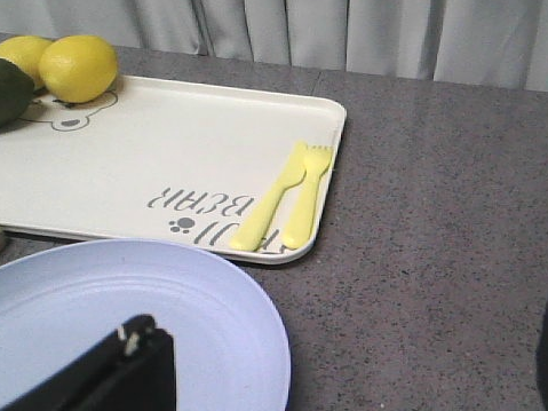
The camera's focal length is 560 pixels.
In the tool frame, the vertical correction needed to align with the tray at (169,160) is 8 cm down.
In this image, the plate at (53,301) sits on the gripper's left.
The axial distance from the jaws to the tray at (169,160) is 40 cm.
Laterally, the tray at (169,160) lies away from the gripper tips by 17 cm left.
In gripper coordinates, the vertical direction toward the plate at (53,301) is down.
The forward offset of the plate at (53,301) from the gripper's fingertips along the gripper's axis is 22 cm.
